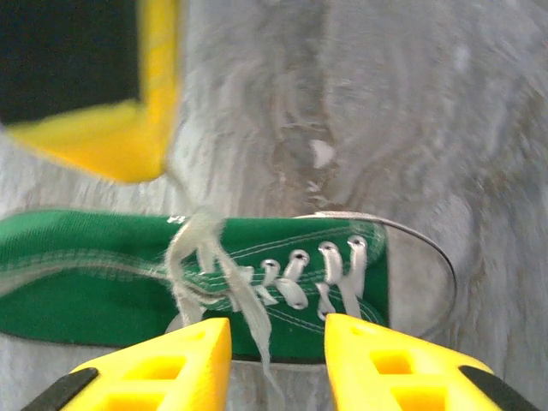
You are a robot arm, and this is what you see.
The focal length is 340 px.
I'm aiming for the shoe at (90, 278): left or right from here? left
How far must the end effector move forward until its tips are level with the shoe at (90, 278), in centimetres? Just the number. 4.9
